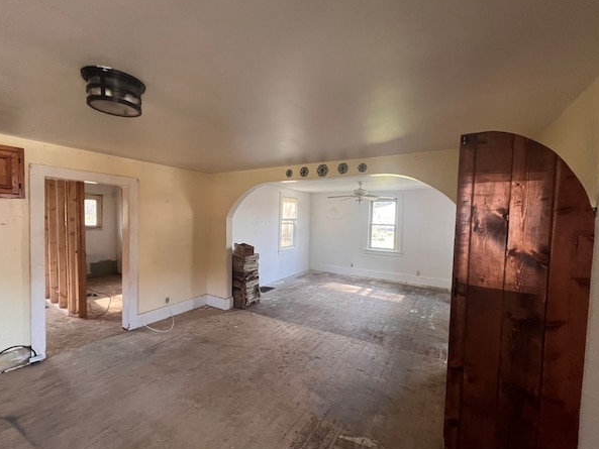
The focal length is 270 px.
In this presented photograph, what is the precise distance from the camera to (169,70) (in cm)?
136

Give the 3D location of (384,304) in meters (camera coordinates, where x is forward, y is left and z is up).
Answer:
(5.02, -1.62, -1.53)

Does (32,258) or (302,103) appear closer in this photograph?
(302,103)

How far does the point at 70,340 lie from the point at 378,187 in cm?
588

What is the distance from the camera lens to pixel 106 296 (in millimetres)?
5215

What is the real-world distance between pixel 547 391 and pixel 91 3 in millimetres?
2610

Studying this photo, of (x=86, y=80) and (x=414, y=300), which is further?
(x=414, y=300)

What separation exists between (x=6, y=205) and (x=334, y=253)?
257 inches

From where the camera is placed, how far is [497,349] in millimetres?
1525

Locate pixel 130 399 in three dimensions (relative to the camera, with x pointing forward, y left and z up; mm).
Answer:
(2239, 1428, -1484)

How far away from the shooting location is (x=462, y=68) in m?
1.29

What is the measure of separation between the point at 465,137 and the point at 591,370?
52.4 inches

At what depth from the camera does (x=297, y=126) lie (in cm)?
216

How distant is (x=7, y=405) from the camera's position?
2139mm

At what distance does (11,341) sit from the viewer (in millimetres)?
2661

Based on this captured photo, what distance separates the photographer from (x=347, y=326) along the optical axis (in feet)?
12.9

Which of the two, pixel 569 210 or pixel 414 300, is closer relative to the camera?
pixel 569 210

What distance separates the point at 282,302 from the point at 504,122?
4.18 m

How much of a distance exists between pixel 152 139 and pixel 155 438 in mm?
2482

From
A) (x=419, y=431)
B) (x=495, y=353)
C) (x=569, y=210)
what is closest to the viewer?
(x=569, y=210)

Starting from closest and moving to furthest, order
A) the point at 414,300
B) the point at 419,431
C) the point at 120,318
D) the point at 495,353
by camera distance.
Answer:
the point at 495,353 → the point at 419,431 → the point at 120,318 → the point at 414,300

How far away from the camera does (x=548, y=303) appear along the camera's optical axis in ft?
4.44

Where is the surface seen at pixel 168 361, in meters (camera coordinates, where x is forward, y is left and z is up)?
(2.84, 1.41, -1.48)
